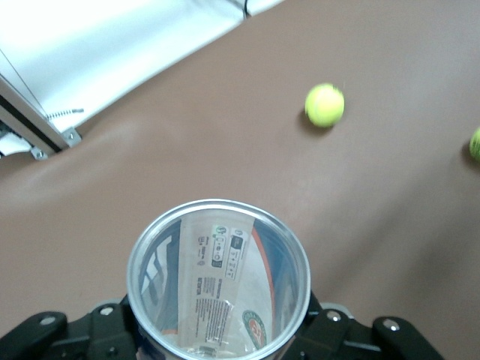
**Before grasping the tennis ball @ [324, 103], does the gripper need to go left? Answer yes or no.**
No.

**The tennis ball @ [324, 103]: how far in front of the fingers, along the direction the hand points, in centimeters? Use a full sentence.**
Depth-wise, along the approach, the tennis ball @ [324, 103] lies in front of the fingers by 34.6 cm.

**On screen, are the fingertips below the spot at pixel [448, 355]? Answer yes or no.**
No.

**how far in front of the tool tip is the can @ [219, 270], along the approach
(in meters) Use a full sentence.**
In the gripper's forward direction, the gap from the tips to the can @ [219, 270] measures 0.007 m.

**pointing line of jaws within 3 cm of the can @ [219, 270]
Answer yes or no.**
Yes.

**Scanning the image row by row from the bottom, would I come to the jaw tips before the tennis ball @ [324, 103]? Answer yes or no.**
Yes.

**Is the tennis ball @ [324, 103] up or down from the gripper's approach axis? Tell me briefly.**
Move up.

